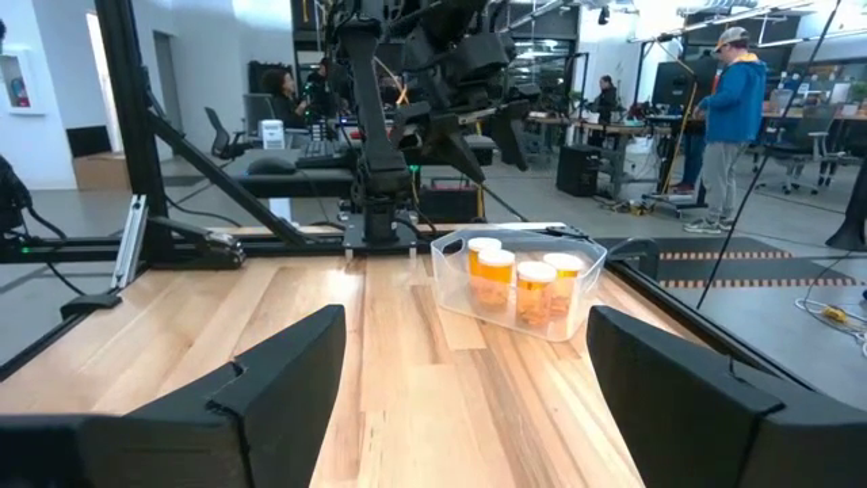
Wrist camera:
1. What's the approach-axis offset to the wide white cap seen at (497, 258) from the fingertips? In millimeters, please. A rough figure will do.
Close to 404 millimetres.
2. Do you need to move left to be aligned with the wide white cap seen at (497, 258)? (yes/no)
No
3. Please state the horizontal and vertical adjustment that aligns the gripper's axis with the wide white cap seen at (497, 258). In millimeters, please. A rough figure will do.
Shift 69 millimetres to the right and 148 millimetres down.
